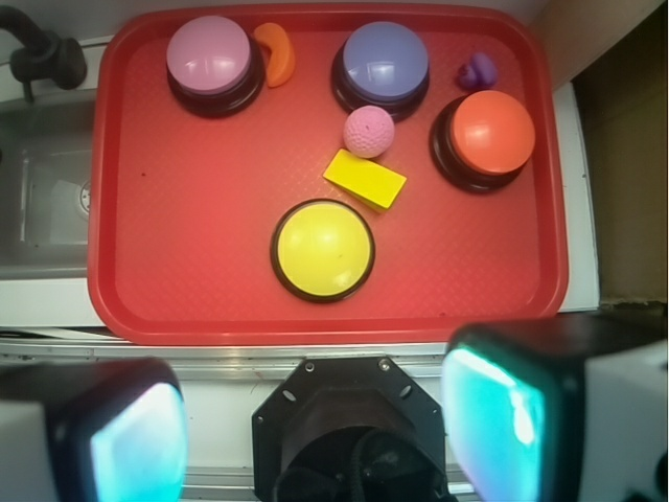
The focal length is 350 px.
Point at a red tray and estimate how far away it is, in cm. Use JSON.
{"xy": [115, 261], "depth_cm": 29.3}
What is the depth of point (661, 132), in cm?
25.0
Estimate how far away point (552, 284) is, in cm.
29.1
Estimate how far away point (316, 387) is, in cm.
26.3
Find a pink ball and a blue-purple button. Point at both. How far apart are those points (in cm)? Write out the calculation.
Pink ball: pixel (368, 132), depth ≈ 26.8 cm
Blue-purple button: pixel (386, 61), depth ≈ 27.5 cm
Offset across the image ≈ 6.4 cm
Depth offset = 27.5 - 26.8 = 0.7 cm
Straight-line distance = sqrt(offset across the image^2 + depth offset^2) = sqrt(6.4^2 + 0.7^2) = 6.4 cm
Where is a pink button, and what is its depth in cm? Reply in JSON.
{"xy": [209, 54], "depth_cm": 27.7}
